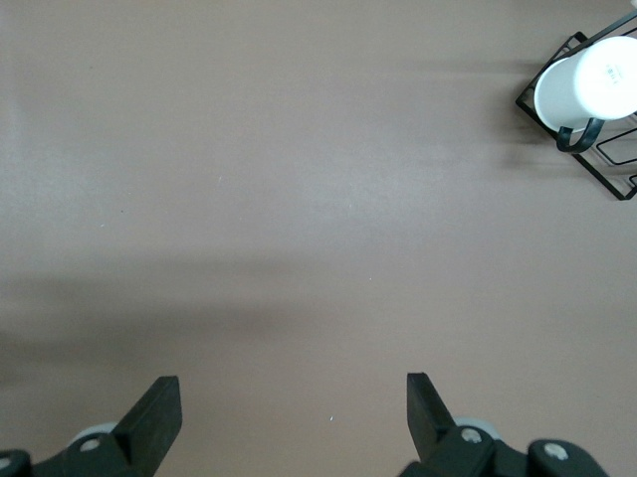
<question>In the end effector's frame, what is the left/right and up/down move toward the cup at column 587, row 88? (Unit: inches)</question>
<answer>You'd move 11.8 in right and 7.6 in up.</answer>
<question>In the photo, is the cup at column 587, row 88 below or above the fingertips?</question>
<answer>In the photo, the cup at column 587, row 88 is above the fingertips.</answer>
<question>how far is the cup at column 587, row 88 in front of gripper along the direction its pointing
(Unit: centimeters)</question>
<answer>26.9 cm more.</answer>
